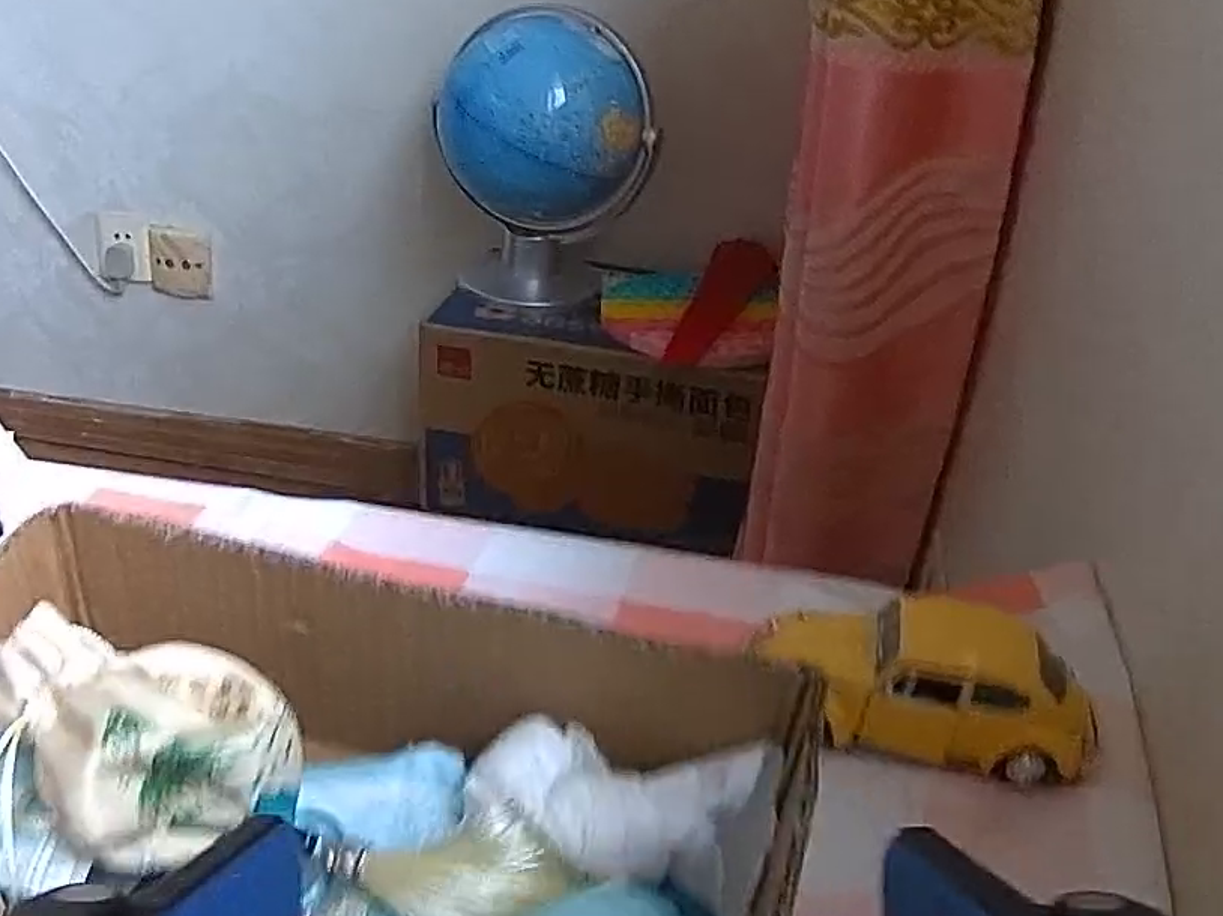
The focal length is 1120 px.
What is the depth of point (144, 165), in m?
1.214
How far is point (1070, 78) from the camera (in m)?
0.578
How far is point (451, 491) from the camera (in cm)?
111.6
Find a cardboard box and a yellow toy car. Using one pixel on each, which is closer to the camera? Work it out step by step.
Cardboard box: at (379, 665), depth ≈ 30.3 cm
Yellow toy car: at (930, 679), depth ≈ 33.5 cm
Compare the depths: 30.3 < 33.5
Closer: cardboard box
